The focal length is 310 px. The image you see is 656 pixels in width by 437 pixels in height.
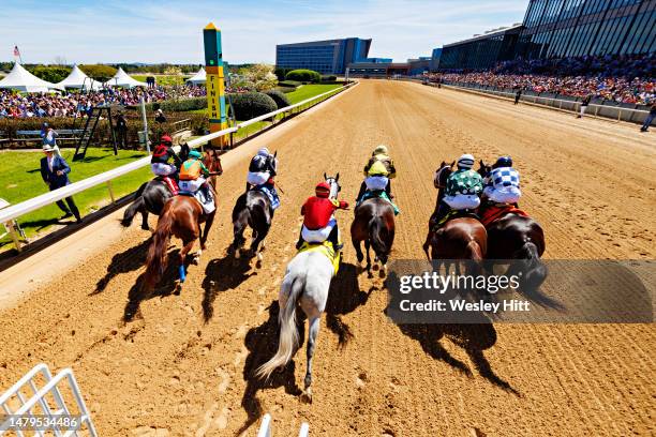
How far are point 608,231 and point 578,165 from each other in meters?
6.86

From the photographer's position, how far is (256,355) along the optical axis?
4.21m

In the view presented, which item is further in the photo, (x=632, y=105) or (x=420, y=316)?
(x=632, y=105)

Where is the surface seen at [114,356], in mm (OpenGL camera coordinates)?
(-2801, -1804, -4105)

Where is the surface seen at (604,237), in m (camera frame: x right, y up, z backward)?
(6.40, -0.44, -7.27)

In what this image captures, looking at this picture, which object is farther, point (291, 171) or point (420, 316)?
point (291, 171)

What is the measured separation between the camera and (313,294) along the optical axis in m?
3.79

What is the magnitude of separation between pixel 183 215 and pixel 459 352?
483 centimetres

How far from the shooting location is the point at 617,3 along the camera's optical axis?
4309cm

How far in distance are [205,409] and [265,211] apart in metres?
3.32

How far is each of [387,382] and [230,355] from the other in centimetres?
207

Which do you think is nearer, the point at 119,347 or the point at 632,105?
the point at 119,347

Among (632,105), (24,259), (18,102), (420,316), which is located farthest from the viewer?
(18,102)

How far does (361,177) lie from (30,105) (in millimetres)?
27714

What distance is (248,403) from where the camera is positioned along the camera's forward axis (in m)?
3.62

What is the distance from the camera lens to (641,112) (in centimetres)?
2080

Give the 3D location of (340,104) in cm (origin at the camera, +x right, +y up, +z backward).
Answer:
(121, 1124, -3088)

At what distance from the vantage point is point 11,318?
4590mm

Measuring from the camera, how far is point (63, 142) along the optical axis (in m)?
15.9

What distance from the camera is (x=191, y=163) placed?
19.1 feet

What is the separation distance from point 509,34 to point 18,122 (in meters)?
91.0

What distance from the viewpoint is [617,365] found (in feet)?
13.6

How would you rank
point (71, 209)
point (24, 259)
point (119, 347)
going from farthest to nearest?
point (71, 209) > point (24, 259) > point (119, 347)
